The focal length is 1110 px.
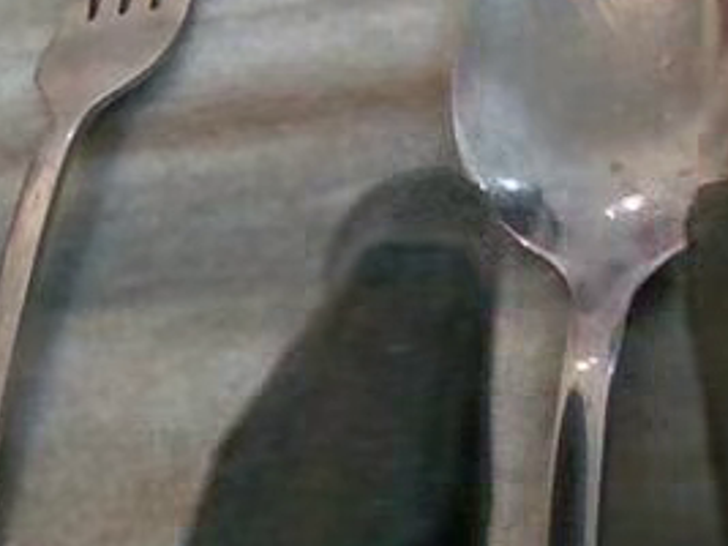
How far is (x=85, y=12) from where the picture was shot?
0.180m

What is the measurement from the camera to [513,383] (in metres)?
0.117

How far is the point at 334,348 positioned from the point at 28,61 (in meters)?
0.127

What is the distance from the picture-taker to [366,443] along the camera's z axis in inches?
2.61

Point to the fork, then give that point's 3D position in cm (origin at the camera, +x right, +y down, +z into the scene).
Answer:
[14, 318], at (-4.5, 0.5, 15.1)

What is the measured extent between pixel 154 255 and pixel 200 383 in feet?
0.074

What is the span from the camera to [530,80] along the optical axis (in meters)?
0.124

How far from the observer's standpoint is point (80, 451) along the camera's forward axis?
141 millimetres

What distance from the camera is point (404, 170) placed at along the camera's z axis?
14.5cm

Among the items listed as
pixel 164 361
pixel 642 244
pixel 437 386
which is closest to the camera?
pixel 437 386

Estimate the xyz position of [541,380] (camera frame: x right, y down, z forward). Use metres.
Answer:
(0.019, 0.011, 0.116)

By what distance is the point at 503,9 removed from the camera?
128mm

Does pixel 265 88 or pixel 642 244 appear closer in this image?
pixel 642 244

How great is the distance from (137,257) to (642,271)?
0.071 metres

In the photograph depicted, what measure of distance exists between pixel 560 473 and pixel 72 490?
0.062 m

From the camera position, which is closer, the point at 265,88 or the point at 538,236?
the point at 538,236

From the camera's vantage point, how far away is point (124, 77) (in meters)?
0.169

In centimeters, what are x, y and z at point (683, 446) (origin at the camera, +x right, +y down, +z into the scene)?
(3.1, 1.7, 10.6)
